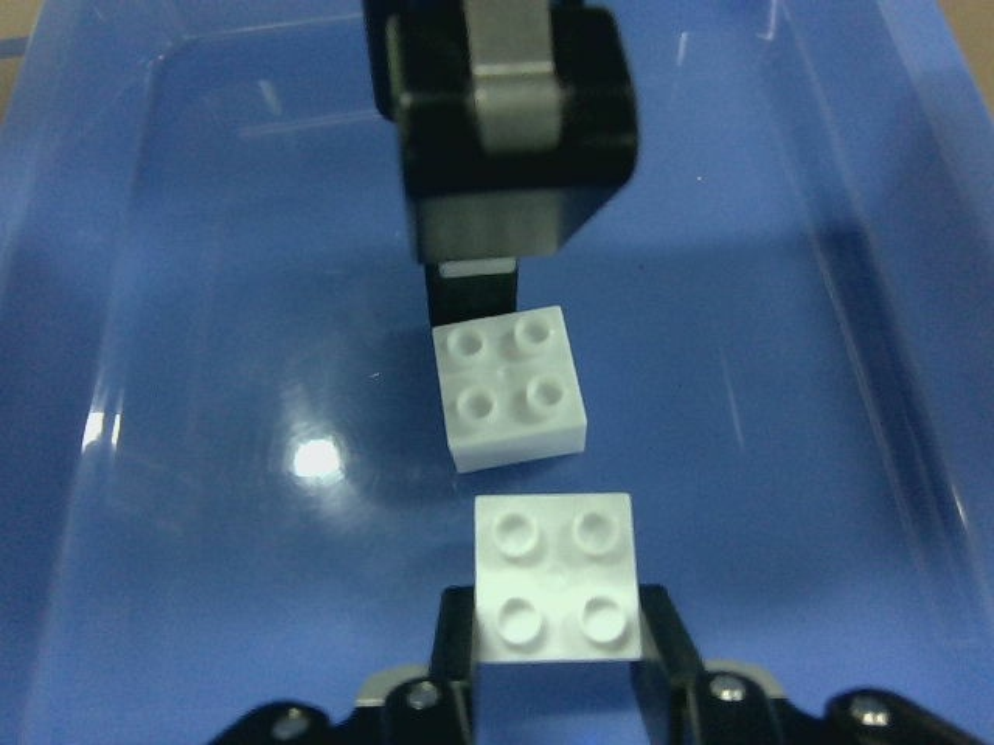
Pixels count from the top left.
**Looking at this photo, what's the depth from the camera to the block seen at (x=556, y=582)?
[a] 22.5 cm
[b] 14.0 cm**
b

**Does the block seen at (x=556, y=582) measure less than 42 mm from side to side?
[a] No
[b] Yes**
b

